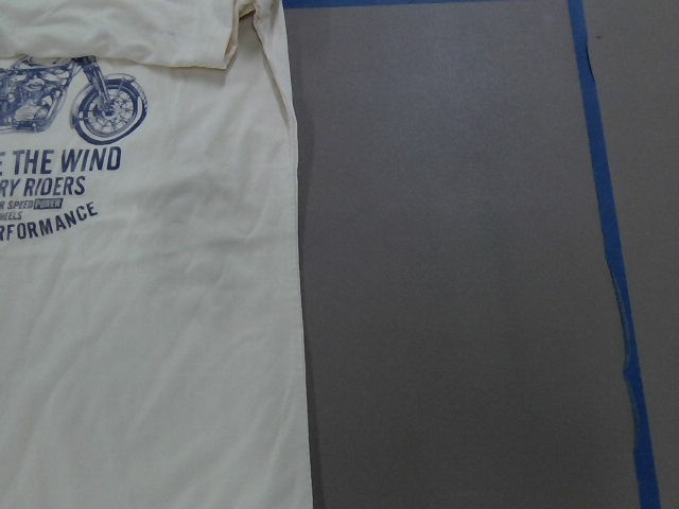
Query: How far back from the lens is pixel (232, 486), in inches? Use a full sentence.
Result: In camera coordinates, pixel (232, 486) has a depth of 10.2 inches.
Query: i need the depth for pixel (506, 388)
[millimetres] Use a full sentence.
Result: From where the picture was taken, pixel (506, 388) is about 268 millimetres away.
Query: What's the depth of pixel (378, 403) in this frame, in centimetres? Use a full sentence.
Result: Relative to the camera, pixel (378, 403) sits at a depth of 27.0 centimetres.
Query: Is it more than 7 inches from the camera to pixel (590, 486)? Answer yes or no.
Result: Yes
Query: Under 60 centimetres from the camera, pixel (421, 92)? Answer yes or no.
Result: Yes
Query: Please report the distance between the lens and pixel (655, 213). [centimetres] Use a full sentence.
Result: From the viewpoint of this photo, pixel (655, 213) is 29.2 centimetres away.
